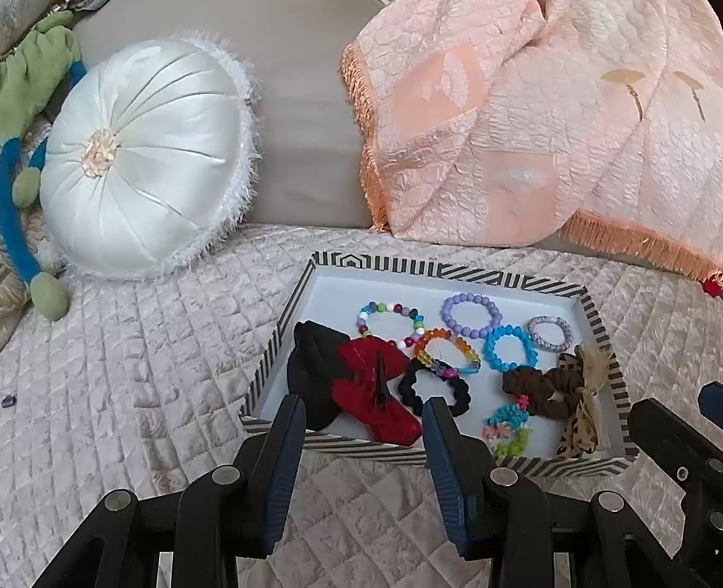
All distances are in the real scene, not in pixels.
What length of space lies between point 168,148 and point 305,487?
0.41 meters

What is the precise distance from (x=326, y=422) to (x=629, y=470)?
27.8cm

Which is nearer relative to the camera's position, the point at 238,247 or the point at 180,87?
the point at 180,87

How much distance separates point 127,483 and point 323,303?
0.906 ft

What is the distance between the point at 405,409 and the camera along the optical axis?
0.29m

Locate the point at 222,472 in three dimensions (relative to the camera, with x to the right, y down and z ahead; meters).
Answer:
(-0.032, 0.040, 0.074)

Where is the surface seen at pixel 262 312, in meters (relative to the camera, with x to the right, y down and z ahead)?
(-0.112, 0.020, 0.409)

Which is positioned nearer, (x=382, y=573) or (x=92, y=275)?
(x=382, y=573)

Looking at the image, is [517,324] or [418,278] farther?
[418,278]

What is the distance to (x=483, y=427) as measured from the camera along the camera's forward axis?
0.29m

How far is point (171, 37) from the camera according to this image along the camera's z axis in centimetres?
41.4

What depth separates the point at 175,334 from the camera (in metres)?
0.38

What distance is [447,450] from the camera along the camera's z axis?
0.09 metres

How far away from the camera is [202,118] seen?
40.4 centimetres

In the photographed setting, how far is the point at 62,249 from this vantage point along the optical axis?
43.0 centimetres

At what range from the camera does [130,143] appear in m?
0.39

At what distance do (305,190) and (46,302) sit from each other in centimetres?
43.2

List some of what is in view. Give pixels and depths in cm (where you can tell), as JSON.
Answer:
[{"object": "striped-rim tray", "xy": [445, 277], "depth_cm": 41.6}, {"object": "green-and-blue plush toy", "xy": [24, 107]}, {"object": "round white cushion", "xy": [148, 158], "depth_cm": 39.6}, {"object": "red bow", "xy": [376, 390], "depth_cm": 28.3}, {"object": "peach fringed blanket", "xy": [559, 107], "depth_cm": 41.1}]
